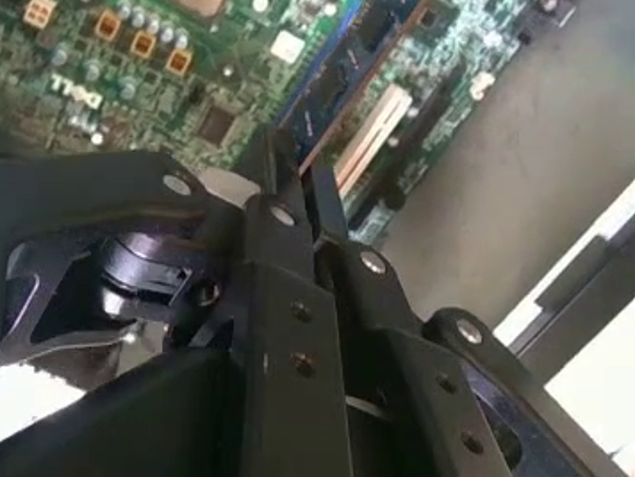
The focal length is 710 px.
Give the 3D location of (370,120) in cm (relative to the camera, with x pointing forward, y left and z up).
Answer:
(35.7, -2.6, 6.0)

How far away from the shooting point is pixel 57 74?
33.5cm

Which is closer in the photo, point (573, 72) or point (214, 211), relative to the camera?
point (214, 211)

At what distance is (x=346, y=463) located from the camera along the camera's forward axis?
7.3cm

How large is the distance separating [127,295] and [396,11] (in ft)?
0.267

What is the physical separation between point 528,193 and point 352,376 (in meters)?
0.223

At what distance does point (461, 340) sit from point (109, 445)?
62mm

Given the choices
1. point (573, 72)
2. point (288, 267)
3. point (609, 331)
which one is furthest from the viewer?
point (573, 72)

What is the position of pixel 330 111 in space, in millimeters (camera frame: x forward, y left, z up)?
(150, -3, 27)

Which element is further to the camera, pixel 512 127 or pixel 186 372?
pixel 512 127

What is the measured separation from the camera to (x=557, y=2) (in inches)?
13.04

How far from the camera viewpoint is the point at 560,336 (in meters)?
0.245

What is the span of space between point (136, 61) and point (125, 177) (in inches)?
9.71

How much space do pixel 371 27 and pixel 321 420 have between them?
9.7 centimetres

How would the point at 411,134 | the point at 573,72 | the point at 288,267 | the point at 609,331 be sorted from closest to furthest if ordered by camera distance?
the point at 288,267, the point at 609,331, the point at 573,72, the point at 411,134

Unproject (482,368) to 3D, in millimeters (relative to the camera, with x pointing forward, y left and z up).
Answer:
(110, -25, -19)

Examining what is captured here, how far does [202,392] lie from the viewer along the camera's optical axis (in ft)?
0.269

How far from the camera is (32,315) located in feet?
0.302

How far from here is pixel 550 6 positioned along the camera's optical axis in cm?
33.0

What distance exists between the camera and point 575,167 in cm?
28.7

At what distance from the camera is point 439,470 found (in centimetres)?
7.8

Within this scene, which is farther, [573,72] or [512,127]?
[512,127]

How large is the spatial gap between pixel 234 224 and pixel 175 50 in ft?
0.747
